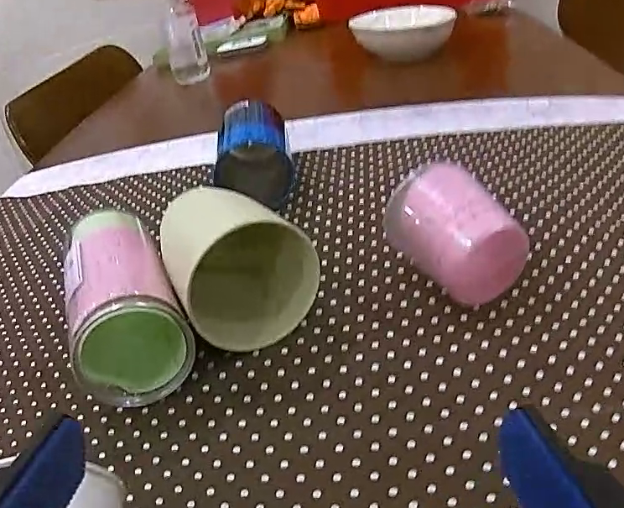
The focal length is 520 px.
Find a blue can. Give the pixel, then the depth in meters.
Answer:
[252,156], 0.396 meters

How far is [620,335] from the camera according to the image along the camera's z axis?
25.3cm

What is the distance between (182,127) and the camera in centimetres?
65.9

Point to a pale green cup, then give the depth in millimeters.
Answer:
(243,278), 339 millimeters

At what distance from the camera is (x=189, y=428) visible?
0.860 ft

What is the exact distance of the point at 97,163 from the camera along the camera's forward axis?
0.615 m

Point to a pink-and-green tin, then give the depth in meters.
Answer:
(122, 311), 0.251 meters

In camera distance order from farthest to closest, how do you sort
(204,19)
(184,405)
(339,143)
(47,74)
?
(47,74)
(204,19)
(339,143)
(184,405)

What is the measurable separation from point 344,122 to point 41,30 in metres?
1.219

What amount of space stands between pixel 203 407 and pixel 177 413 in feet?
0.052

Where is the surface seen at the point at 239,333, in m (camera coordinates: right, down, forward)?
(-0.043, 0.047, 0.305)

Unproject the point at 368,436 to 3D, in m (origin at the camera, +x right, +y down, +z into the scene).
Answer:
(0.028, 0.088, 0.240)

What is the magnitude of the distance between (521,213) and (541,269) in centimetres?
6.5

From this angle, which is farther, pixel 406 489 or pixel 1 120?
pixel 1 120

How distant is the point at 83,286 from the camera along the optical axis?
272 mm

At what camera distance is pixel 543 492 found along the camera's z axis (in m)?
0.088

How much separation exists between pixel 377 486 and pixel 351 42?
82.4 centimetres

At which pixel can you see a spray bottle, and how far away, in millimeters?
[184, 30], 819 millimeters

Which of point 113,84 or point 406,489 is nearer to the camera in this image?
point 406,489

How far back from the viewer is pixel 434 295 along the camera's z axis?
31.1 centimetres

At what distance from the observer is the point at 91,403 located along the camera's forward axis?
0.287m

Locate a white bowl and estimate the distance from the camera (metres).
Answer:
(403, 30), 0.690 metres

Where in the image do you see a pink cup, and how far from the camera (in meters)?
[457, 236], 0.273 meters
